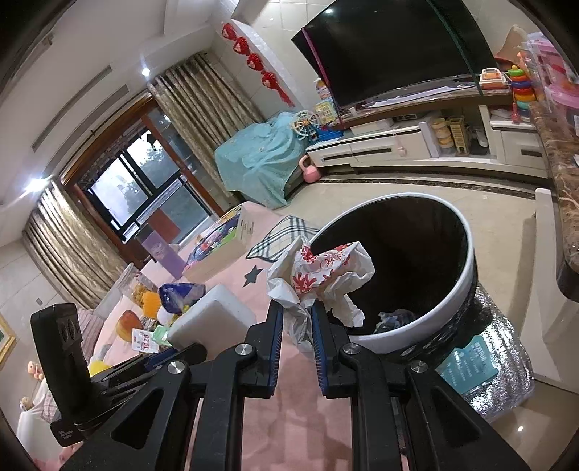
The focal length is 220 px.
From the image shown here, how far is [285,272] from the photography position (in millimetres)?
129

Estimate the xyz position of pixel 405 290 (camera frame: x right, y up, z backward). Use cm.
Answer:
(16.9, -7.9, -28.8)

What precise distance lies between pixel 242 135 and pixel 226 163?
1.089 ft

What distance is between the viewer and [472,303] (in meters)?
0.132

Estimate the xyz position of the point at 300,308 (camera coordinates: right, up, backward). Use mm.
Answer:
(6, -38, -113)

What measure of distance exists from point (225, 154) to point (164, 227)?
78.13 inches

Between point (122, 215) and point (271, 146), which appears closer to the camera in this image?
point (271, 146)

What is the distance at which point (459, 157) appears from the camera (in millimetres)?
805

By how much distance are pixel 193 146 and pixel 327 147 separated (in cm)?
152.6

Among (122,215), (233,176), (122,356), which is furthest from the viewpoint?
(122,215)

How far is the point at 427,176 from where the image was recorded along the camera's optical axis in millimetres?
1013

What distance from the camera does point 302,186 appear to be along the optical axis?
1952 millimetres

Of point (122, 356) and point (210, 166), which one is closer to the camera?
point (122, 356)

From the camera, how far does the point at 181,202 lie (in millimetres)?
3382

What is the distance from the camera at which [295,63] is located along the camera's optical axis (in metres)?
1.489

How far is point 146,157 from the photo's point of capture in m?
2.862

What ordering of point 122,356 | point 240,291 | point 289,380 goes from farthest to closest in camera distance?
point 122,356 > point 240,291 > point 289,380

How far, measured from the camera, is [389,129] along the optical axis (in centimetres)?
105.8

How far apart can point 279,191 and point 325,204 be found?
50.8 cm

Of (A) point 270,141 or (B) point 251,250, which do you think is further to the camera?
(A) point 270,141

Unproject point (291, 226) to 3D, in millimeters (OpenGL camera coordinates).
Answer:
(4, 18, -416)

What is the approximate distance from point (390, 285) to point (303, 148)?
170.5 cm

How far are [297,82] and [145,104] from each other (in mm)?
1793
